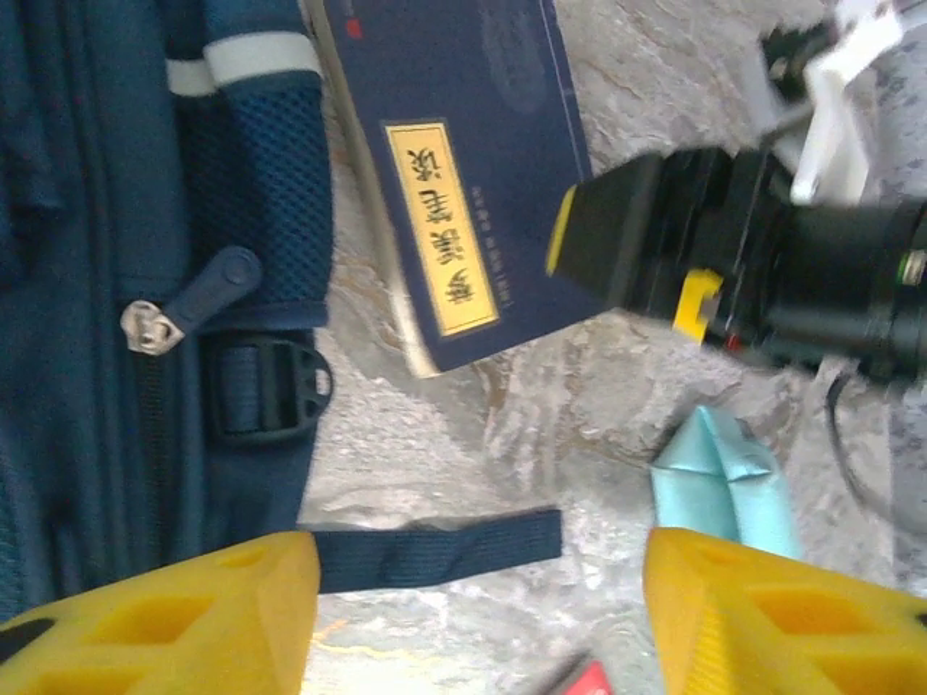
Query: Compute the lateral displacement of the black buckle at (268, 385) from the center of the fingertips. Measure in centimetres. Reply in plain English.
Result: Measured left/right from the fingertips, the black buckle at (268, 385) sits 6.2 centimetres to the left.
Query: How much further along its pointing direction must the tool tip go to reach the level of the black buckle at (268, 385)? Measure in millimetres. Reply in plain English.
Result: In the gripper's forward direction, the gap from the tips to the black buckle at (268, 385) measures 78 millimetres.
